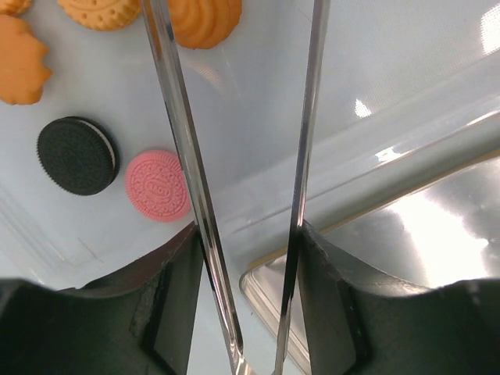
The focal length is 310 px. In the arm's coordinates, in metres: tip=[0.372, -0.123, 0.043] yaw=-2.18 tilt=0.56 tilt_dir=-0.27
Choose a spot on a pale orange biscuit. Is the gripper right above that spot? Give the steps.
Pale orange biscuit: at (25, 74)
Spot straight below the gripper: (260, 201)
Offset right in the picture: about -0.118 m
Offset up in the picture: about 0.071 m
Picture right, in the arm's axes = (cos(yaw), sin(yaw)) = (cos(-2.18), sin(-2.18)) = (-0.572, -0.820)
Picture up, in the arm's axes = (-sin(yaw), cos(yaw)) = (0.820, -0.572)
Move = offset right * picture right + offset up * picture up = -0.118 * (-0.572, -0.820) + 0.071 * (0.820, -0.572) = (0.126, 0.056) m
New position = tip + move = (0.372, -0.123) + (0.126, 0.056) = (0.498, -0.067) m
Length of the move = sqrt(0.126^2 + 0.056^2) = 0.138 m
Lined up (within 0.02 m)? 0.138 >= 0.02, so no
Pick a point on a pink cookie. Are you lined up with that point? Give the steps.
Pink cookie: at (155, 185)
Spot straight below the gripper: (260, 201)
Offset right in the picture: about -0.060 m
Offset up in the picture: about 0.009 m
Picture right, in the arm's axes = (cos(yaw), sin(yaw)) = (cos(-2.18), sin(-2.18)) = (-0.572, -0.820)
Picture up, in the arm's axes = (-sin(yaw), cos(yaw)) = (0.820, -0.572)
Move = offset right * picture right + offset up * picture up = -0.060 * (-0.572, -0.820) + 0.009 * (0.820, -0.572) = (0.042, 0.044) m
New position = tip + move = (0.372, -0.123) + (0.042, 0.044) = (0.414, -0.079) m
Length of the move = sqrt(0.042^2 + 0.044^2) = 0.061 m
Lined up (within 0.02 m)? 0.061 >= 0.02, so no
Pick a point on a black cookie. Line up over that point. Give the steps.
Black cookie: at (79, 156)
Spot straight below the gripper: (260, 201)
Offset right in the picture: about -0.101 m
Offset up in the picture: about 0.027 m
Picture right, in the arm's axes = (cos(yaw), sin(yaw)) = (cos(-2.18), sin(-2.18)) = (-0.572, -0.820)
Picture up, in the arm's axes = (-sin(yaw), cos(yaw)) = (0.820, -0.572)
Move = offset right * picture right + offset up * picture up = -0.101 * (-0.572, -0.820) + 0.027 * (0.820, -0.572) = (0.080, 0.067) m
New position = tip + move = (0.372, -0.123) + (0.080, 0.067) = (0.452, -0.056) m
Length of the move = sqrt(0.080^2 + 0.067^2) = 0.104 m
Lined up before the move (within 0.02 m)? 0.104 >= 0.02, so no
